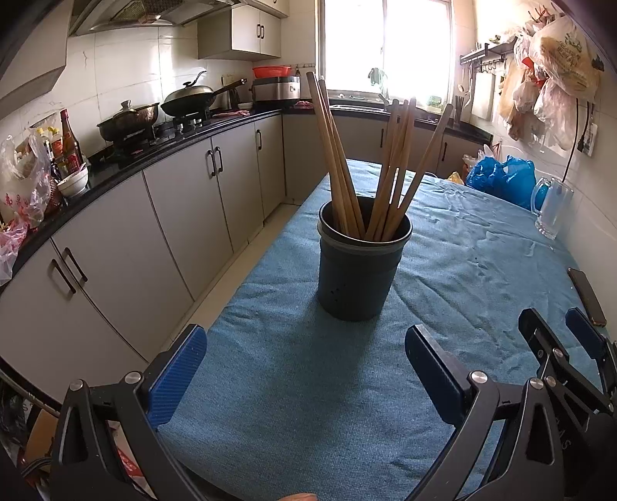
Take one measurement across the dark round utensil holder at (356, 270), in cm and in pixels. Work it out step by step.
Physical span ≈ 6.7 cm
Opposite edges: (320, 257), (395, 271)
Apparent span = √((395 − 320)² + (271 − 257)²) = 76 px
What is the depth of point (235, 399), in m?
0.165
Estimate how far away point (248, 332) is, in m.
0.217
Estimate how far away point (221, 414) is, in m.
0.154
